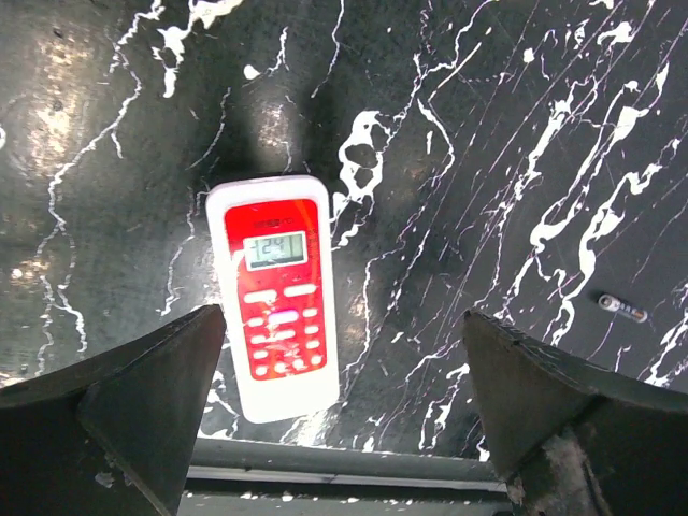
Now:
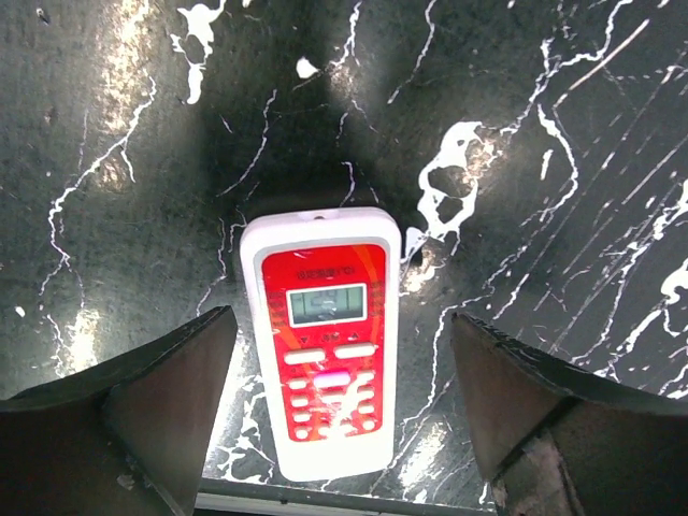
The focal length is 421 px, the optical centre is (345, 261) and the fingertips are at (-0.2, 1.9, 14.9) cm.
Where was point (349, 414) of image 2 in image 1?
[299, 350]
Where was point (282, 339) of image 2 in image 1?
[241, 281]
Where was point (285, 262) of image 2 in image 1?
[242, 214]
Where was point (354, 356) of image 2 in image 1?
[299, 294]
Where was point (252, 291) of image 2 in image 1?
[217, 241]
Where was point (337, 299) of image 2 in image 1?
[283, 245]
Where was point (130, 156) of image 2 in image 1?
[119, 137]
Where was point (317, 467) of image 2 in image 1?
[277, 406]
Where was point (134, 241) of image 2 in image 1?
[119, 207]
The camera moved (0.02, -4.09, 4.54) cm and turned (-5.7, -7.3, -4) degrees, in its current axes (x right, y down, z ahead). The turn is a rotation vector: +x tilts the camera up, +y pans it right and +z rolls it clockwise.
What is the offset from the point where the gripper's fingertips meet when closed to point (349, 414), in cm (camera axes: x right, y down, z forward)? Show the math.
In image 1: (299, 350)
Lens distortion: small
Corrected for the turn = (299, 350) rotated by (5.7, 7.3, 4) degrees = (349, 305)
Disparity in y = 305 − 414 = -109 px
Pixels from centre = 305 − 261 = 44 px
Depth = (focal length × move down − pixels from centre × move ahead) / disparity = (421 × (-4.09) − 44 × 4.54) / (-109) = (-1721.89 − 199.76) / (-109) = -1921.65 / (-109) = 17.6 cm
Right of the camera = (x − centre x) × depth / focal length = (349 − 345) × 17.6 / 421 = 0.2 cm
Down from the camera = (y − centre y) × depth / focal length = (414 − 261) × 17.6 / 421 = 6.4 cm
From the fingertips = (right, down, depth) − fingertips = (0.2, 6.4, 17.6) − (-0.2, 1.9, 14.9) = (0.4, 4.5, 2.7) cm
Between the fingers? no
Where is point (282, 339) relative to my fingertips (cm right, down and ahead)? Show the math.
In image 1: (241, 281)
Lens distortion: small
Corrected for the turn = (241, 281) rotated by (5.7, 7.3, 4) degrees = (297, 234)
Disparity in y = 234 − 339 = -105 px
Pixels from centre = 234 − 261 = -27 px
Depth = (focal length × move down − pixels from centre × move ahead) / disparity = (421 × (-4.09) − (-27) × 4.54) / (-105) = (-1721.89 − (-122.58)) / (-105) = -1599.31 / (-105) = 15.2 cm
Right of the camera = (x − centre x) × depth / focal length = (282 − 345) × 15.2 / 421 = -2.3 cm
Down from the camera = (y − centre y) × depth / focal length = (339 − 261) × 15.2 / 421 = 2.8 cm
From the fingertips = (right, down, depth) − fingertips = (-2.3, 2.8, 15.2) − (-0.2, 1.9, 14.9) = (-2.1, 0.9, 0.3) cm
Between the fingers? maybe
